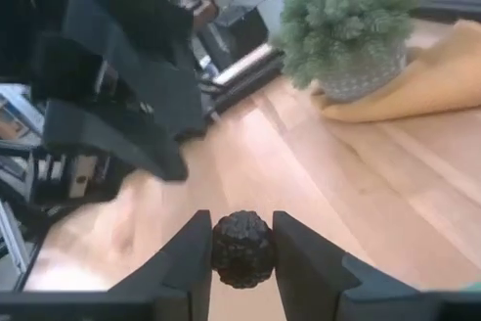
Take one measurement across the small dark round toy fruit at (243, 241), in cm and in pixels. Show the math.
Real size ≈ 2.4 cm
Opposite edges: (243, 211), (243, 288)
Size in the image = 288 - 211 = 77 px
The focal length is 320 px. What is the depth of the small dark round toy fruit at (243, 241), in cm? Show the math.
Depth = focal length · real size / size in the image = 320 · 2.4 / 77 = 10.0 cm
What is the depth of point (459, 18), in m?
0.360
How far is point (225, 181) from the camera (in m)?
0.409
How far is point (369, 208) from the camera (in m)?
0.263
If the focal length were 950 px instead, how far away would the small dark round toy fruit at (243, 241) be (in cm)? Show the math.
Depth = focal length · real size / size in the image = 950 · 2.4 / 77 = 29.6 cm
